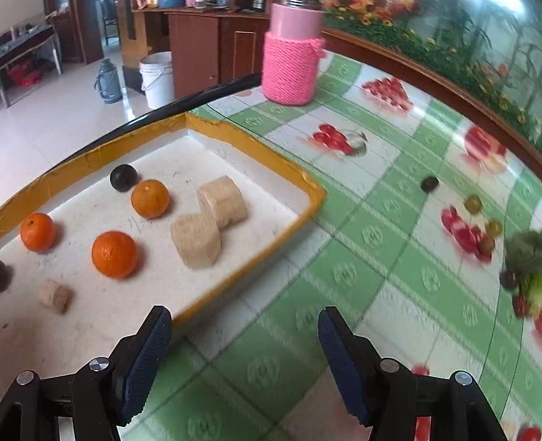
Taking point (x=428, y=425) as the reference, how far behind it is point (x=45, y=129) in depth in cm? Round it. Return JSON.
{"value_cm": 136}

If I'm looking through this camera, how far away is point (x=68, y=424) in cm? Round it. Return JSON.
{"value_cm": 10}

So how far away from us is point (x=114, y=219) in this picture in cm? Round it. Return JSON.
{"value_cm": 21}

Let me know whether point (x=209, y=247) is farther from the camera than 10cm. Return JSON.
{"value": true}

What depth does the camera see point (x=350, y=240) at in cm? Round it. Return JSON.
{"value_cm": 23}

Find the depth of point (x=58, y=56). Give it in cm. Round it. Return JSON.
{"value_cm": 219}

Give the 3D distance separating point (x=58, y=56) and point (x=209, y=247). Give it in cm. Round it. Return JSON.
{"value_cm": 393}

